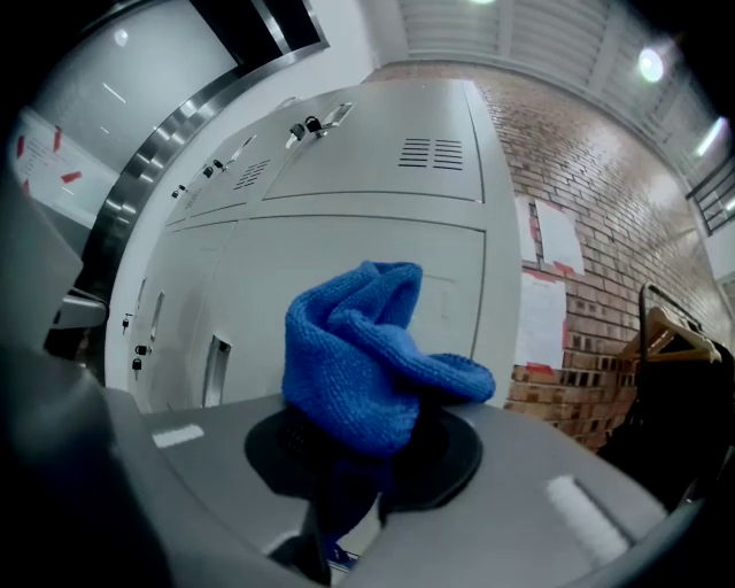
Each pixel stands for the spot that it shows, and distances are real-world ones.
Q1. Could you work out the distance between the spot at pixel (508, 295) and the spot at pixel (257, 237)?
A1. 0.246 m

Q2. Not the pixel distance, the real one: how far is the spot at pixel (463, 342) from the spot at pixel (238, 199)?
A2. 0.348 m

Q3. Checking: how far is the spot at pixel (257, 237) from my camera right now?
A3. 0.176 m

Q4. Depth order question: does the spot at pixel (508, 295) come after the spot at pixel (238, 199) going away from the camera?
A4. nope

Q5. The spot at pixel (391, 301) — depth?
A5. 0.091 m

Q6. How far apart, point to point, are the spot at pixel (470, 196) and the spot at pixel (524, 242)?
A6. 0.060 m

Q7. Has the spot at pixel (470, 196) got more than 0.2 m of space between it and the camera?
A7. nope

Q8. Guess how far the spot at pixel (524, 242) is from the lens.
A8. 0.111 m

